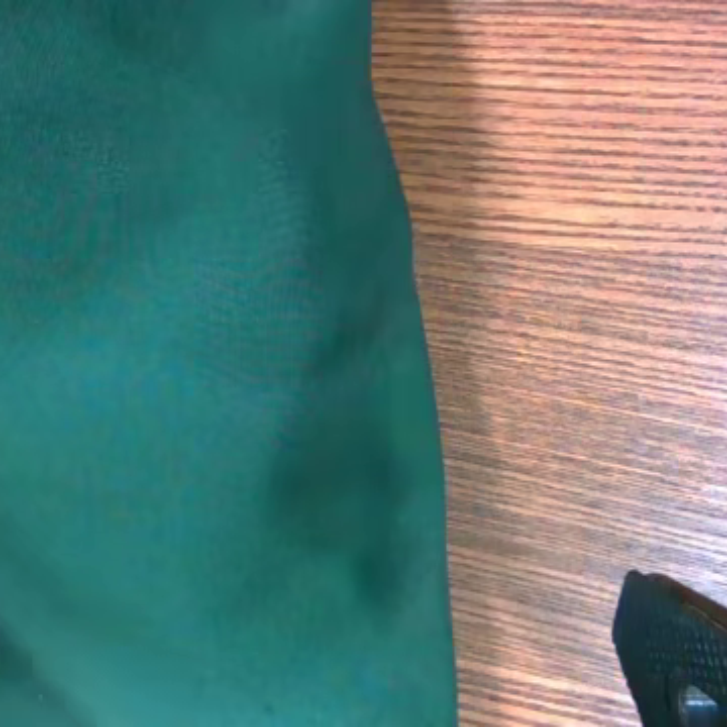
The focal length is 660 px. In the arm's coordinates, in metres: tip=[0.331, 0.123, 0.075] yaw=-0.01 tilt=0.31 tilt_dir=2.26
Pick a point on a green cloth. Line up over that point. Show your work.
Green cloth: at (47, 251)
Where the gripper would land: (385, 428)
Gap right in the image ≈ -0.097 m
Gap up in the image ≈ 0.048 m
Image right, in the arm's axes = (cos(yaw), sin(yaw)) = (cos(-0.01), sin(-0.01)) = (1.000, -0.010)
Image up, in the arm's axes = (-sin(yaw), cos(yaw)) = (0.010, 1.000)
Move = gap right × image right + gap up × image up = -0.097 × (1.000, -0.010) + 0.048 × (0.010, 1.000) = (-0.097, 0.049) m
Target = tip + move = (0.331, 0.123) + (-0.097, 0.049) = (0.234, 0.172) m
Length of the move = √((-0.097)² + 0.049²) = 0.109 m
Lined up already (within 0.02 m)? 0.109 ≥ 0.02, so no
